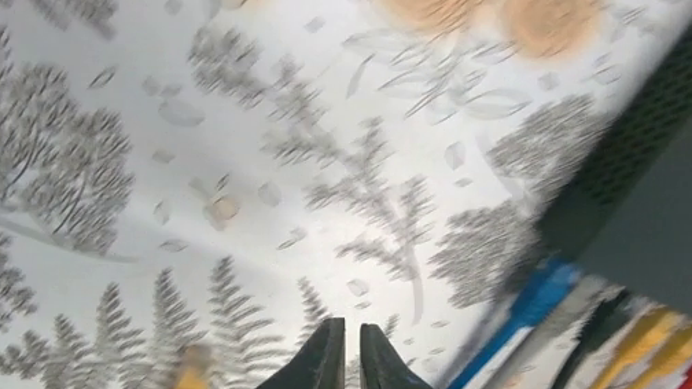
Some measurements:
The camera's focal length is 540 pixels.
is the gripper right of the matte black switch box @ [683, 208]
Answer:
no
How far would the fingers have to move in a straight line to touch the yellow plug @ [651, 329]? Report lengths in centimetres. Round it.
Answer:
16 centimetres
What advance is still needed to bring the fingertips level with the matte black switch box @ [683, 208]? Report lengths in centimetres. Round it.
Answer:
5 centimetres
